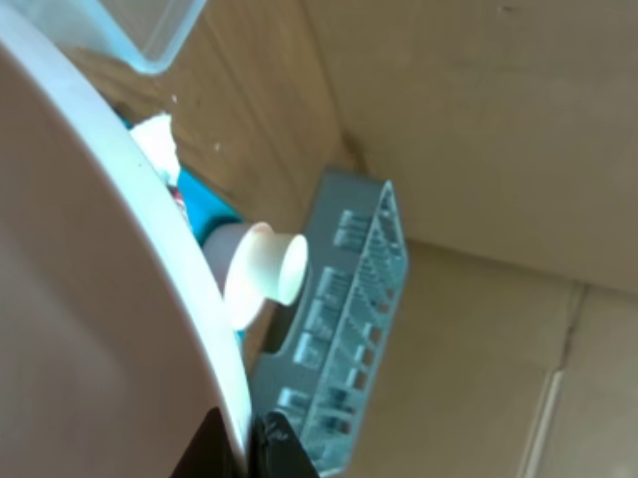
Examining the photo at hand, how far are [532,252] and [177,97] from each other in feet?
2.946

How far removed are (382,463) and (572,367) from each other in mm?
443

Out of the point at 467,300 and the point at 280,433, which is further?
the point at 467,300

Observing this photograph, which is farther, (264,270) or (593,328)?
(593,328)

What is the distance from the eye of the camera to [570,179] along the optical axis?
854 mm

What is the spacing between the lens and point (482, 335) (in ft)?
4.061

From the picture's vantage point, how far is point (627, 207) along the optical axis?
2.879 feet

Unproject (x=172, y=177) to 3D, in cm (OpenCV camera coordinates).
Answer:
(-12.6, -5.3, 45.0)

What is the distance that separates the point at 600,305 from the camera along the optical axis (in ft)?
3.996

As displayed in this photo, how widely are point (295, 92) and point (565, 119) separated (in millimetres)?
340

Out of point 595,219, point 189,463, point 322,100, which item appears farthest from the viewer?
point 595,219

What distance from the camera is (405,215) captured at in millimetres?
1209

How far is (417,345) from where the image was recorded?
1.256 meters

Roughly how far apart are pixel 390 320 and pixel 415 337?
0.066 meters

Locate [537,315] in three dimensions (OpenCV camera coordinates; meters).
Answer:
(0.462, 0.165, 1.230)

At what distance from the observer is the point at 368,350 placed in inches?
48.49

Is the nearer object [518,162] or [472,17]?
[472,17]

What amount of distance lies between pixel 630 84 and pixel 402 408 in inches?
32.10

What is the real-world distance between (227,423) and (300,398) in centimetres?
73.5

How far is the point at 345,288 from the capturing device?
0.832 m

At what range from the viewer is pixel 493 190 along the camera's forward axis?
0.967 m

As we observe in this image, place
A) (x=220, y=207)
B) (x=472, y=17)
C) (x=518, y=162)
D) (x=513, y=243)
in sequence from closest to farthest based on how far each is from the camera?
(x=220, y=207) < (x=472, y=17) < (x=518, y=162) < (x=513, y=243)

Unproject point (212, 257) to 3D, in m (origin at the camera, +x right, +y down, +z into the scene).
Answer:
(-0.110, 0.019, 0.547)
